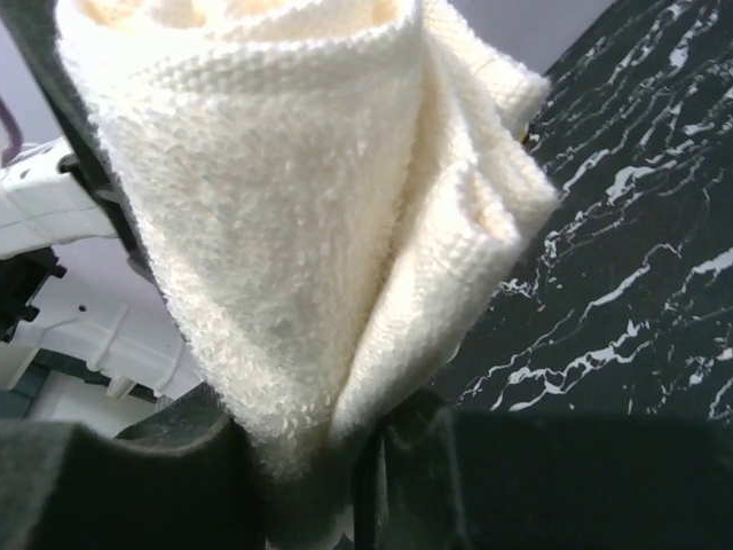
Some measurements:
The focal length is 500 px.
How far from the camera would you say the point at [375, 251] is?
7.3cm
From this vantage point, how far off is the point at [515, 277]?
48.1cm
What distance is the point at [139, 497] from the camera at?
3.8cm
